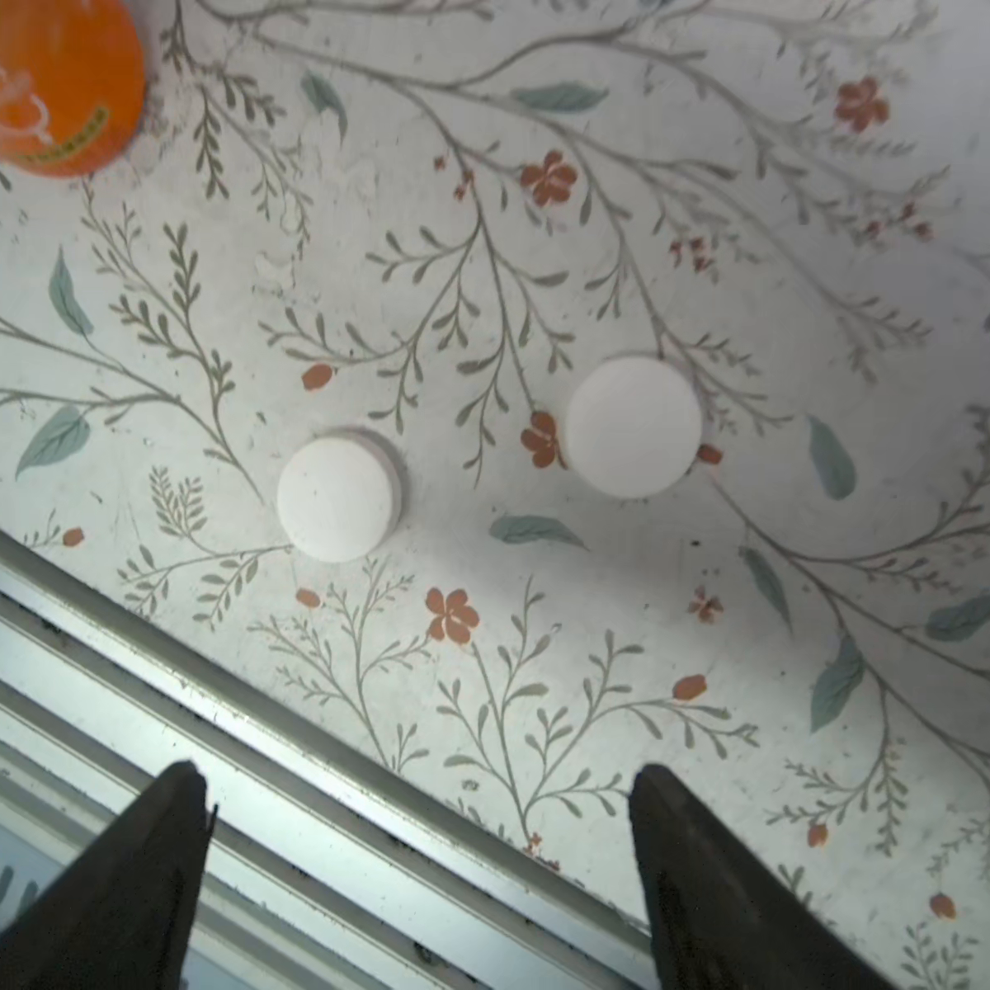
(1) Hit the orange-label bottle located at x=31, y=70 from its left side, as seen in the image: would it move toward the picture's middle?
Solution: yes
(2) Suppose the robot is aiming for the orange-label bottle located at x=31, y=70 but is positioned above the white cap located at x=339, y=489 by mistake. To fix this, should it move left or right?
Solution: left
